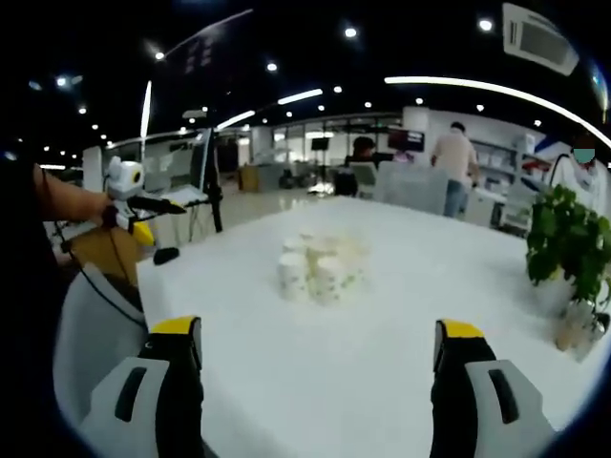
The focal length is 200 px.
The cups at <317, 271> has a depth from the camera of 36 cm.
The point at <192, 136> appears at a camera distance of 484 cm.
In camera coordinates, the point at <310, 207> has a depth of 105 cm.
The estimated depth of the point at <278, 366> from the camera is 24 cm.
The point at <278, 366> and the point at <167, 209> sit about 38 cm from each other.
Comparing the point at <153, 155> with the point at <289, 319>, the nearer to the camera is the point at <289, 319>.
